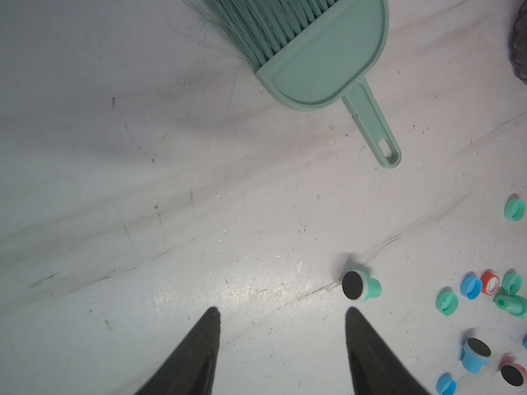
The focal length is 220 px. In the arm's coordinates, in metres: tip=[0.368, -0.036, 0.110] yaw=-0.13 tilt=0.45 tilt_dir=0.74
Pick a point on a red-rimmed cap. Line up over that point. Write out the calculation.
Red-rimmed cap: pixel (489, 278)
Where the gripper would land: (253, 244)
Error right in the picture ≈ 0.295 m
Error up in the picture ≈ -0.074 m
Picture right, in the arm's axes = (cos(yaw), sin(yaw)) = (cos(-0.13), sin(-0.13)) = (0.992, -0.130)
Picture up, in the arm's axes = (-sin(yaw), cos(yaw)) = (0.130, 0.992)
Move = error right * picture right + error up * picture up = 0.295 * (0.992, -0.130) + (-0.074) * (0.130, 0.992) = (0.283, -0.112) m
Goal = tip + move = (0.368, -0.036) + (0.283, -0.112) = (0.651, -0.148) m
Distance to move = sqrt(0.283^2 + (-0.112)^2) = 0.304 m
Already lined up (within 0.02 m)? 0.304 >= 0.02, so no
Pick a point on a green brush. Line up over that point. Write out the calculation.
Green brush: pixel (311, 44)
Where the gripper would land: (253, 244)
Error right in the picture ≈ 0.045 m
Error up in the picture ≈ 0.144 m
Picture right, in the arm's axes = (cos(yaw), sin(yaw)) = (cos(-0.13), sin(-0.13)) = (0.992, -0.130)
Picture up, in the arm's axes = (-sin(yaw), cos(yaw)) = (0.130, 0.992)
Move = error right * picture right + error up * picture up = 0.045 * (0.992, -0.130) + 0.144 * (0.130, 0.992) = (0.063, 0.137) m
Goal = tip + move = (0.368, -0.036) + (0.063, 0.137) = (0.431, 0.101) m
Distance to move = sqrt(0.063^2 + 0.137^2) = 0.151 m
Already lined up (within 0.02 m)? 0.151 >= 0.02, so no
